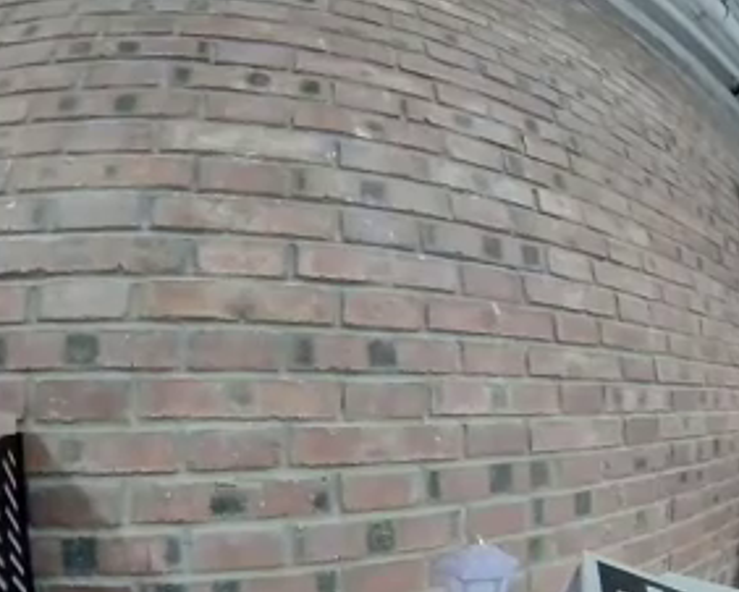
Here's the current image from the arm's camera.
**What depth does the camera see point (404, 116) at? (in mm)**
Estimated at 656 millimeters.

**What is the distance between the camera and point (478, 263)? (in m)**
Estimated at 0.613 meters.

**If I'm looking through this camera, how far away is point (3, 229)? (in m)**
That's 0.387 meters.

